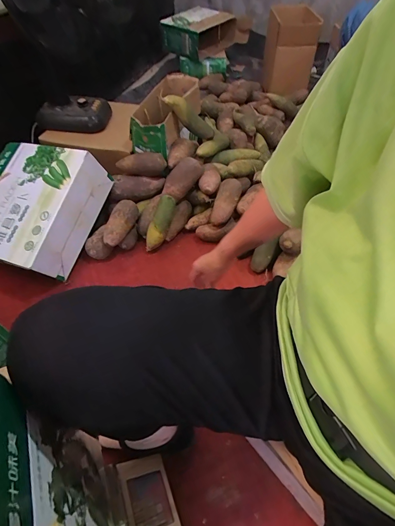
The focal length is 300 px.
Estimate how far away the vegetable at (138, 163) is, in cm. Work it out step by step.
Edges: (115, 165), (167, 165)
Actual size: about 16.6 cm
Size in the image = 167 - 115 = 52 px
Distance = focal length * actual size / size in the image = 300 * 16.6 / 52 = 95.8 cm
